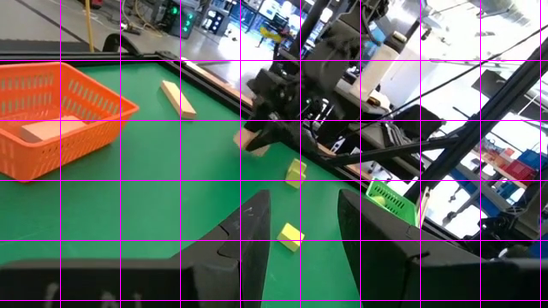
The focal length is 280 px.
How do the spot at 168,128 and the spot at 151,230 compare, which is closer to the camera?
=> The spot at 151,230.
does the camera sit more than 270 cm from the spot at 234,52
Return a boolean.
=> True
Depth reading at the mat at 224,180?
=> 43.2 cm.
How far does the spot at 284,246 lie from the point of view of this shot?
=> 37.7 cm.
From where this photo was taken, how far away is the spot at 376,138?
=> 104.7 cm.
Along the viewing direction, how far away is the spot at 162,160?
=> 39.2 cm.
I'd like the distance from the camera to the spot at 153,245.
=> 27.4 cm.
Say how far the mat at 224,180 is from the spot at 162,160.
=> 9.5 cm.
